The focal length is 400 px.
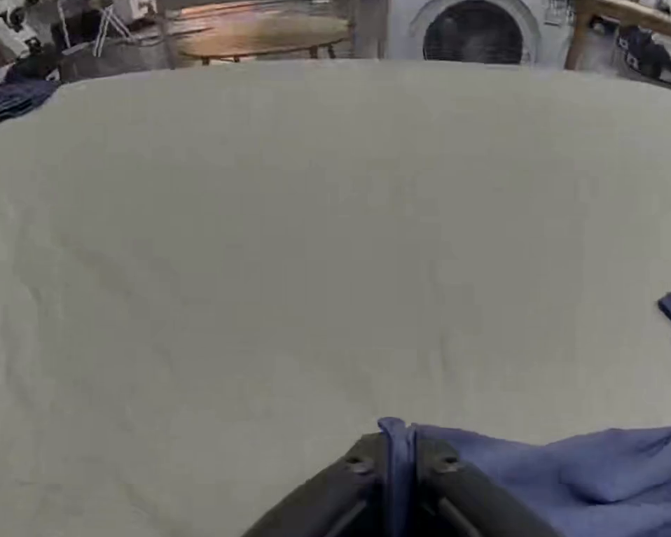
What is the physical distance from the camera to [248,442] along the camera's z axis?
0.702 ft

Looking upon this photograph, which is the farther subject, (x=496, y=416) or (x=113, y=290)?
(x=113, y=290)

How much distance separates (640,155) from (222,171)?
1.848 feet

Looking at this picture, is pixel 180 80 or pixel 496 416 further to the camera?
pixel 180 80

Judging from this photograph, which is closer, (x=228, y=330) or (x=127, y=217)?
(x=228, y=330)

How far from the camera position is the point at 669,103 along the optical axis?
0.65 meters

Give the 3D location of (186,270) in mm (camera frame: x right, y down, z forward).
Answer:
(-120, 2, 309)

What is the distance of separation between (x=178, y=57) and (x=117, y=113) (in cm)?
110.0

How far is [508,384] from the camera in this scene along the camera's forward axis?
23.0cm

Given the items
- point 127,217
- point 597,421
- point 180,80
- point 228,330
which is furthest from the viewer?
point 180,80

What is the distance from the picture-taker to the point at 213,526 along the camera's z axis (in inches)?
7.09

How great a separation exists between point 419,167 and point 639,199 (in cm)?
26.5

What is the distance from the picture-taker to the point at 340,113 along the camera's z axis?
0.52 meters

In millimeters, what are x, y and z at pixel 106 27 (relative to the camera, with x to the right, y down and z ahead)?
(-2474, -2436, 3263)

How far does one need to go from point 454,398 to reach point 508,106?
1.653 ft

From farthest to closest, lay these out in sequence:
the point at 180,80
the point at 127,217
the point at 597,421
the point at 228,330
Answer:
1. the point at 180,80
2. the point at 127,217
3. the point at 228,330
4. the point at 597,421

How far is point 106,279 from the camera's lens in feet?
0.99

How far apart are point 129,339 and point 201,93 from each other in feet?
1.59

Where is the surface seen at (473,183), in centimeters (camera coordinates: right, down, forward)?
(14.0, -8.9, 38.8)

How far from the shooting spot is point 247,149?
44.7cm

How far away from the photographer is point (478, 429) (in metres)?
0.21

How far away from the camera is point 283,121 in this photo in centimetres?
50.1

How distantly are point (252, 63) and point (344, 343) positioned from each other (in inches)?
26.42
